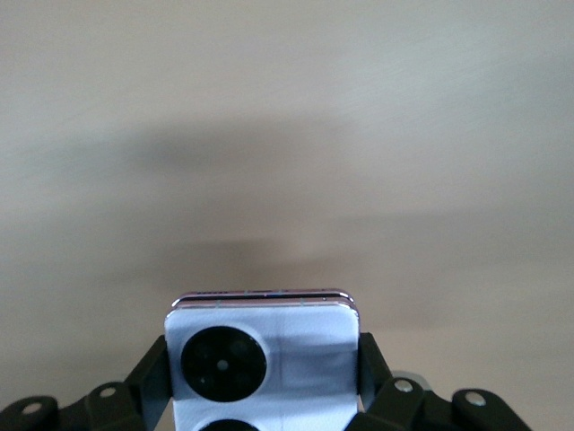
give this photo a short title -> phone above a plain surface
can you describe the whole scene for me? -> a pale, shiny phone with big dark round lenses sits at the bottom of the view, between two black jointed arms. behind it is a plain beige-grey surface with soft, blurry shadows, and nothing else is around.
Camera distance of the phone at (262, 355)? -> Roughly 13.0 centimeters.
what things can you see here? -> a pale phone with round dark camera lenses, black gripper arms with screws, and a plain beige-grey surface.
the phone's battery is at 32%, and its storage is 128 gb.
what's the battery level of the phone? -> the phone's battery is at 32%.
